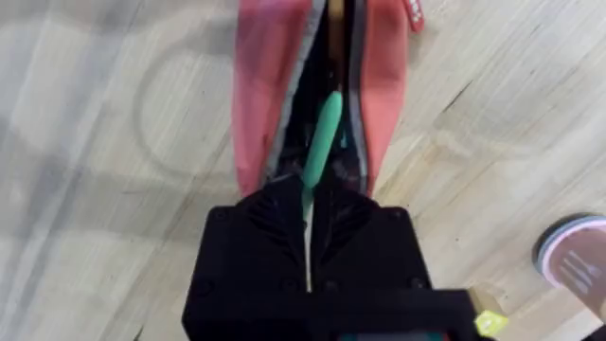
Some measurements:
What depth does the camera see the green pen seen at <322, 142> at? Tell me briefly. Somewhere near 183 mm.
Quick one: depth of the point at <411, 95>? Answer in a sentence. It's about 270 mm away.
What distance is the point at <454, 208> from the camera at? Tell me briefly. Roughly 315 mm.
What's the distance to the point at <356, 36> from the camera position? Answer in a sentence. It's roughly 175 mm from the lens.
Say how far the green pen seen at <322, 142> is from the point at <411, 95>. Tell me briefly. Estimated: 122 mm.
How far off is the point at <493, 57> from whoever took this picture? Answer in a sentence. It's about 260 mm away.
